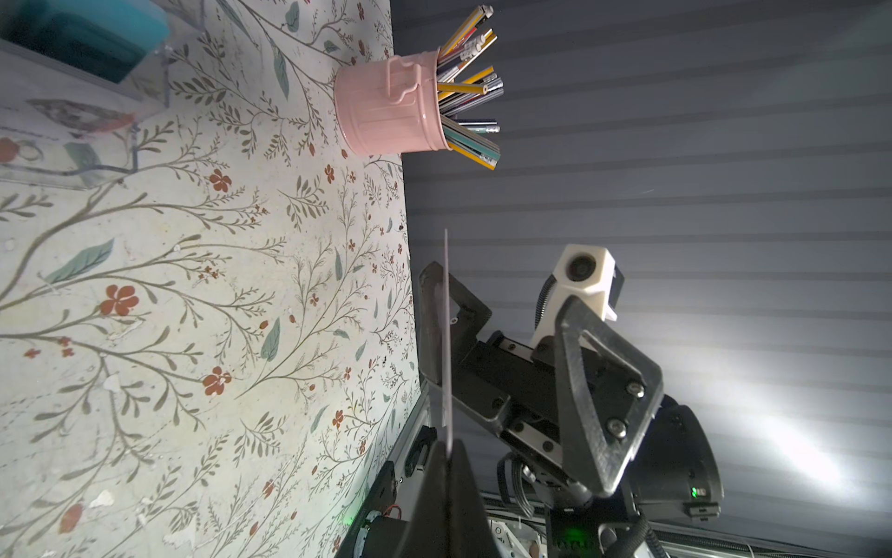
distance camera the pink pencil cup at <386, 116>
Looks like 13 inches.
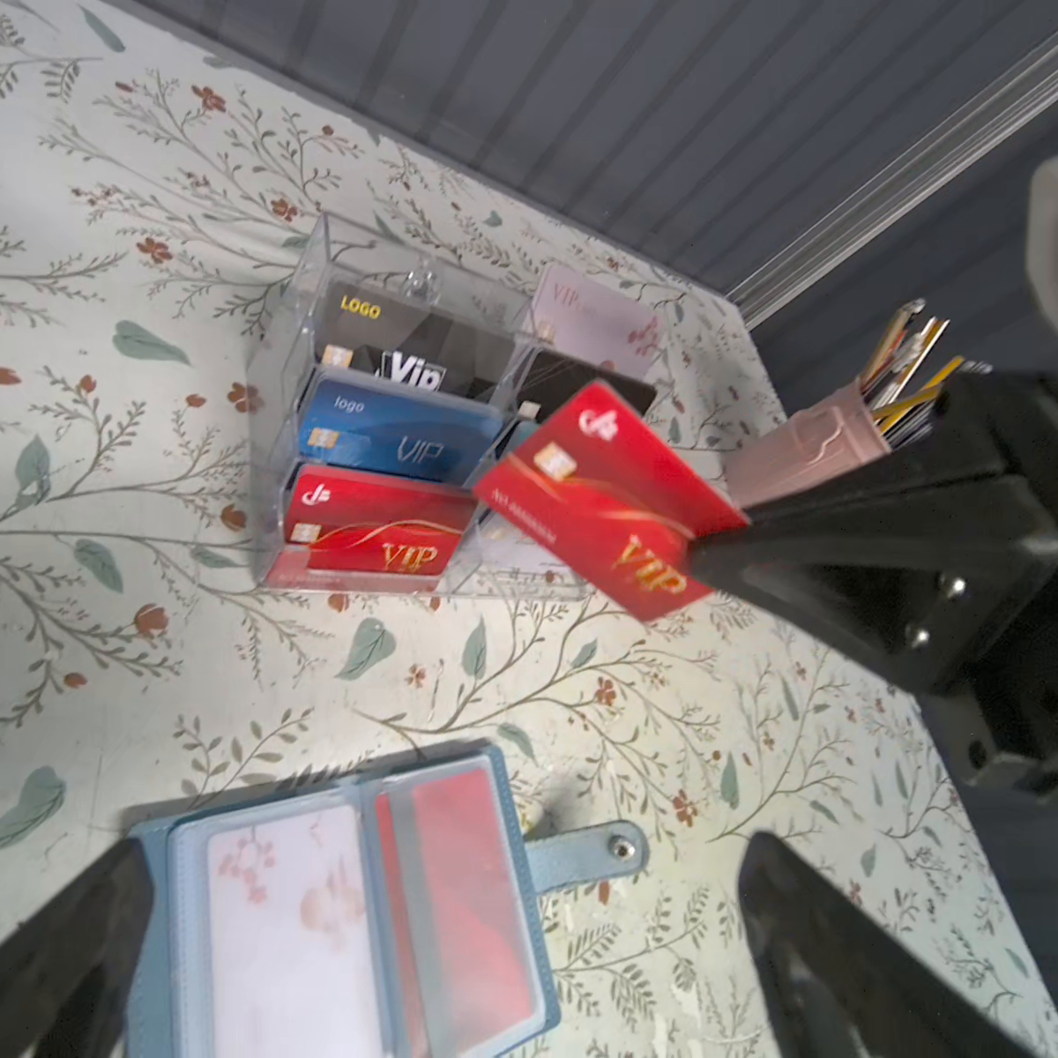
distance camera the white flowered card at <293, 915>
Looks like 8 inches.
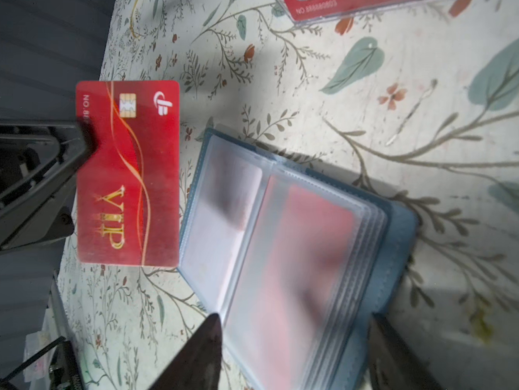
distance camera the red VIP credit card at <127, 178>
Looks like 5 inches.
